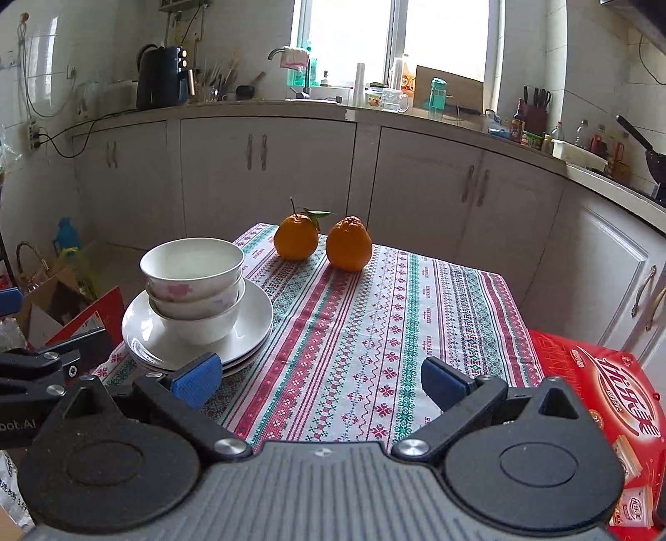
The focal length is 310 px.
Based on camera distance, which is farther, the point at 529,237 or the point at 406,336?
the point at 529,237

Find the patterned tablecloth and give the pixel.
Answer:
(375, 316)

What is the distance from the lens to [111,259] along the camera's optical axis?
1.525 metres

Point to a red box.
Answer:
(604, 395)

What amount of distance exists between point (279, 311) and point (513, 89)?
161.3cm

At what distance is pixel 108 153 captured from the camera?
3.970 ft

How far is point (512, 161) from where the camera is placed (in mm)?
908

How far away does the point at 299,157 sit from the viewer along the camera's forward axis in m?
1.096

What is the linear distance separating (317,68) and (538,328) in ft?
5.374

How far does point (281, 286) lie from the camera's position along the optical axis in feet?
1.589

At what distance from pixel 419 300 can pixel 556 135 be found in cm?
119.1

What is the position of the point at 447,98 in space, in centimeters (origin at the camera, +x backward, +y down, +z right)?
(-118.4, -88.5, 58.9)

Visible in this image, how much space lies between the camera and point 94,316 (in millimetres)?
696

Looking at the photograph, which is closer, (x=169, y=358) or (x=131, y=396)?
(x=131, y=396)

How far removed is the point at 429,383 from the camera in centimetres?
12.5

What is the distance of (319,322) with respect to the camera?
16.54 inches

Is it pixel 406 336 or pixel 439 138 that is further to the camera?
pixel 439 138

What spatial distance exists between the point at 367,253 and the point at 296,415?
313mm

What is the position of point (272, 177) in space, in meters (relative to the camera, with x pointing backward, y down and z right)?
(-1.155, -0.426, -0.194)
